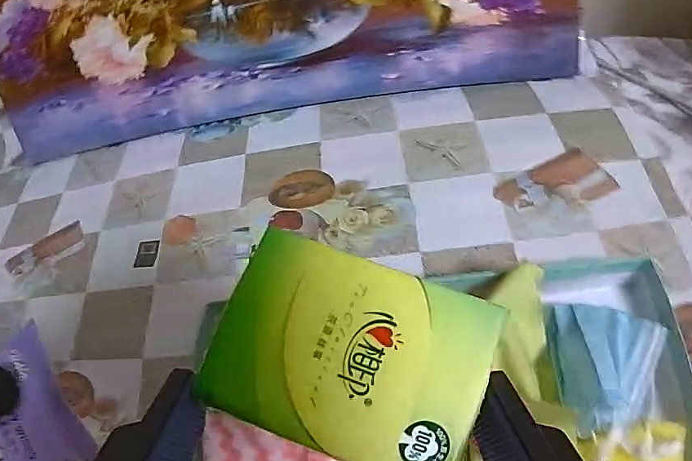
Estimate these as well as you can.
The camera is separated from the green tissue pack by 4.2in.
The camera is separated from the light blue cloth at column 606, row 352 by 9.6in.
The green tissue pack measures 2.4in across.
